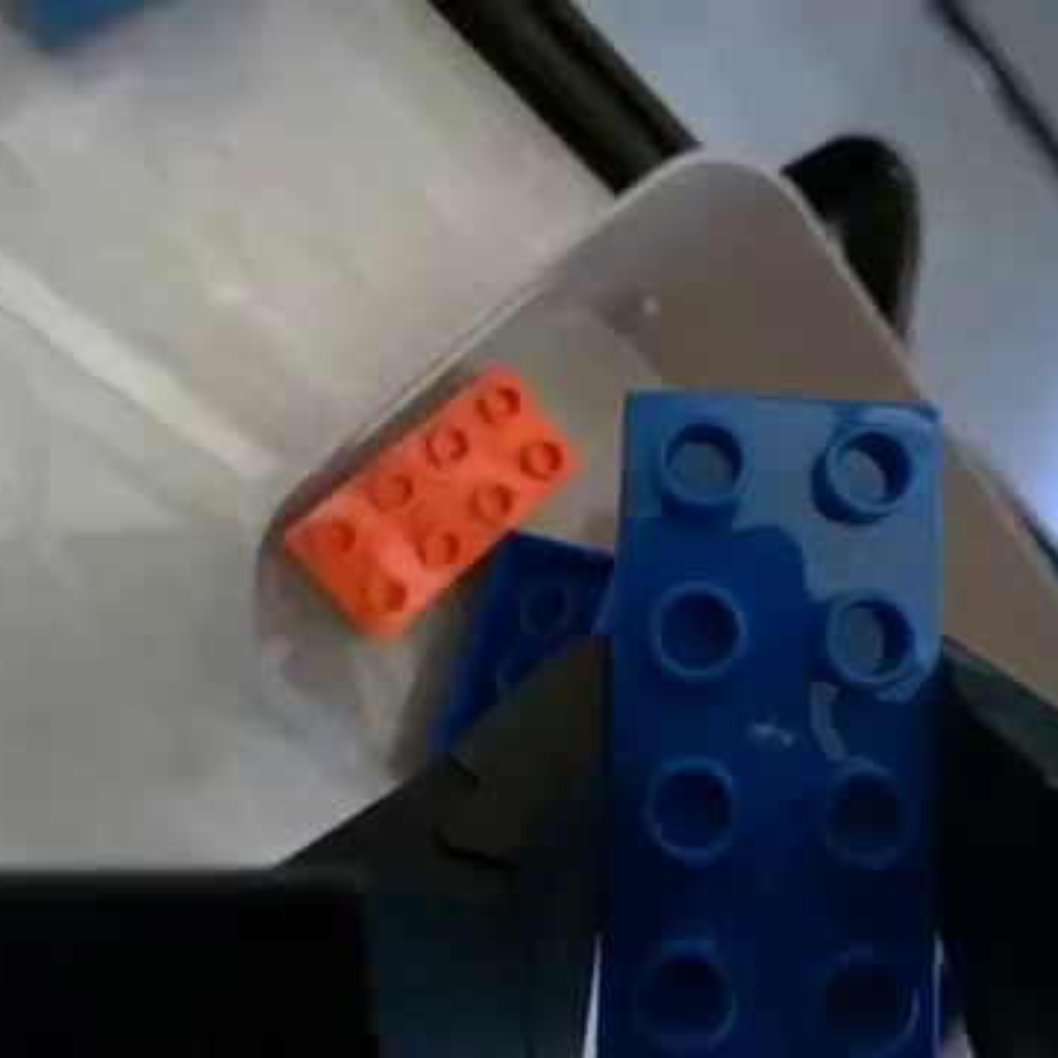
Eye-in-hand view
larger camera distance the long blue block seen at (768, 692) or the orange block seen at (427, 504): orange block
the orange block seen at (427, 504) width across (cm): 3.1
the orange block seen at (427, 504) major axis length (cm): 6.3
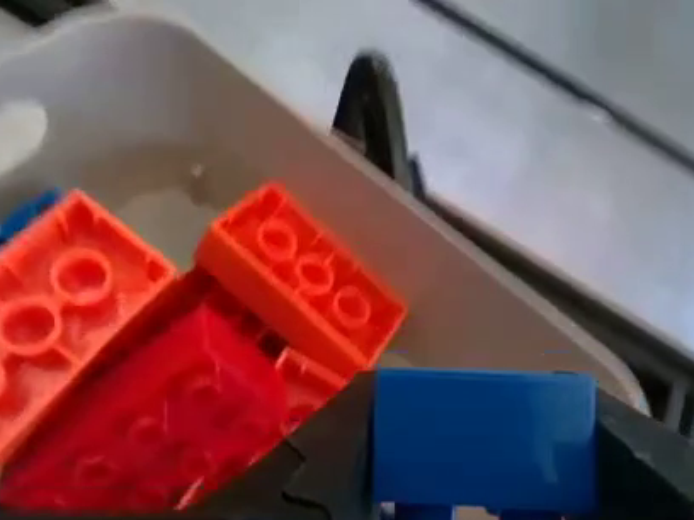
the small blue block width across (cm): 1.9
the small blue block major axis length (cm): 3.2
